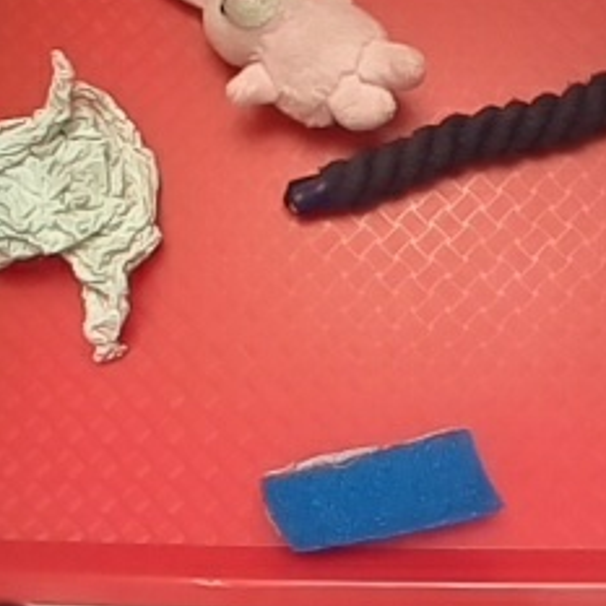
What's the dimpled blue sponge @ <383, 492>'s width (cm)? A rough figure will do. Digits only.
3

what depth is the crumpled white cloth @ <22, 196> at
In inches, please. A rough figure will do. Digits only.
12

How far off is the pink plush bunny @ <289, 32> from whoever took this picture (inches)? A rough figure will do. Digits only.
12

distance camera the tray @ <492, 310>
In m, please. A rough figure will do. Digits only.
0.32

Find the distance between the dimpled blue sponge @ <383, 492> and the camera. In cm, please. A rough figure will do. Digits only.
30

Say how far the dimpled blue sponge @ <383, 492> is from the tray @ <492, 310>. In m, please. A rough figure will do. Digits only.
0.08

